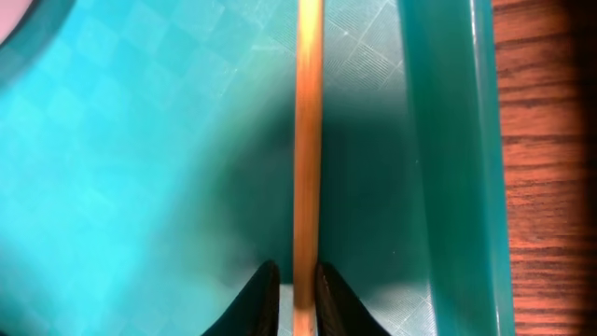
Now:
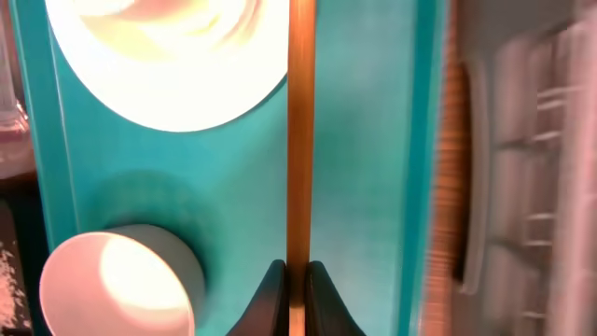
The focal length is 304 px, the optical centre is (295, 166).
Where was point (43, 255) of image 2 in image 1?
out of view
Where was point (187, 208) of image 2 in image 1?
out of view
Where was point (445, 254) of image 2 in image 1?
[554, 310]
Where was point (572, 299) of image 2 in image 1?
out of view
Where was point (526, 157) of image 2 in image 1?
out of view
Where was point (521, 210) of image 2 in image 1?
out of view
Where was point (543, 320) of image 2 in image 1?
out of view
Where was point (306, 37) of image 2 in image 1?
moved
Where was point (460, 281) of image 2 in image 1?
out of view
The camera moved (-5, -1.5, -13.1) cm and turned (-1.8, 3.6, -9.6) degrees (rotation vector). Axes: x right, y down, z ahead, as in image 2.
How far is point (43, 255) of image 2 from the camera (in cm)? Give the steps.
In image 1: out of view, so can't triangulate
Depth by eye ≈ 27.2 cm
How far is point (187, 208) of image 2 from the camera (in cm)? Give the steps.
In image 1: out of view, so can't triangulate
Depth by eye ≈ 24.5 cm
